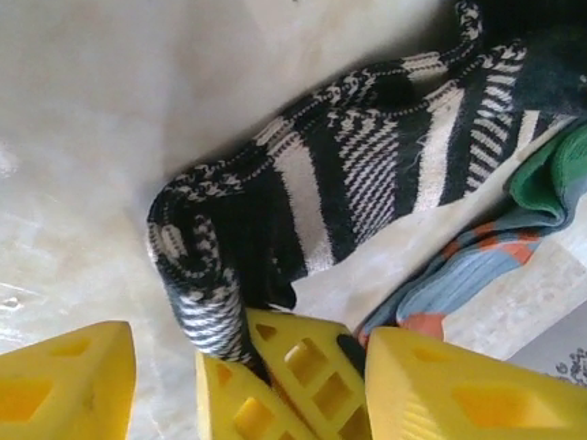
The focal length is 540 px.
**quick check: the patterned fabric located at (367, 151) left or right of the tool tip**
right

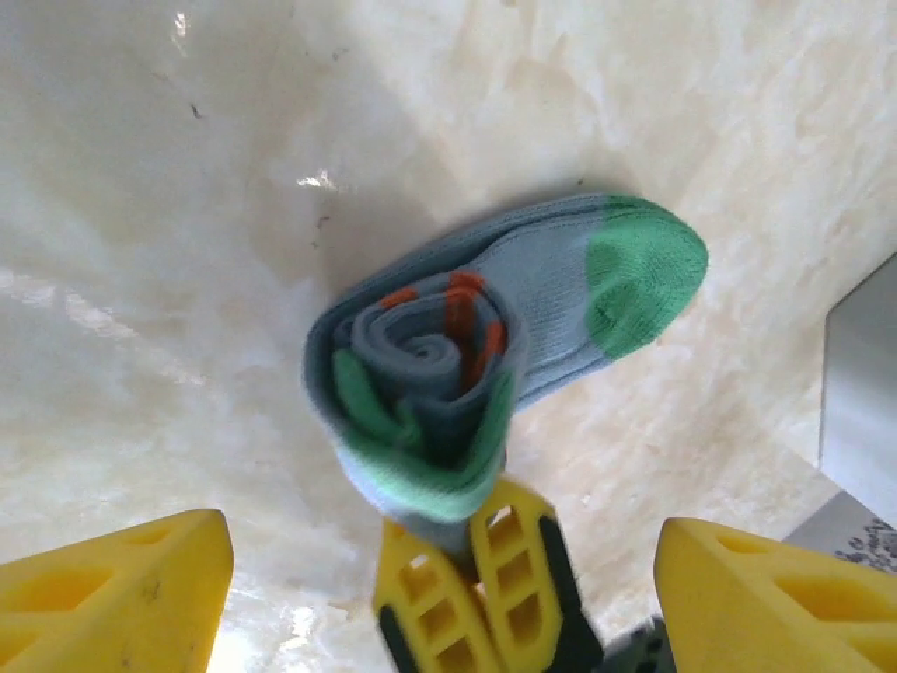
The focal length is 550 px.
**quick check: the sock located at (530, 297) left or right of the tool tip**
right

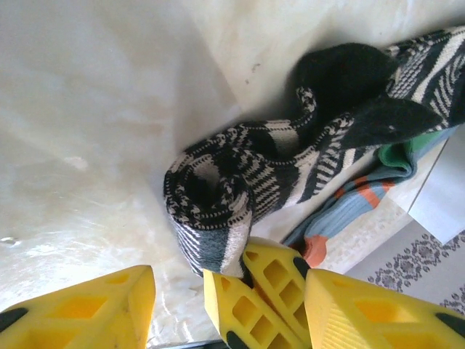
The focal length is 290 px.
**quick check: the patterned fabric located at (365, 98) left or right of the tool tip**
right

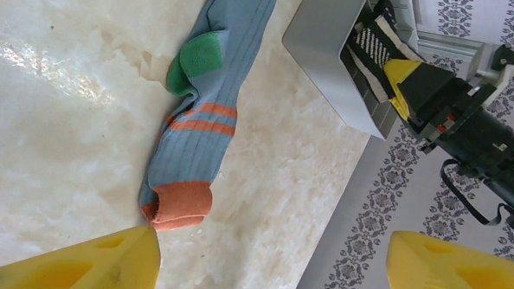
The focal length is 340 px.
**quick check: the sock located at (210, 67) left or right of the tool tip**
left

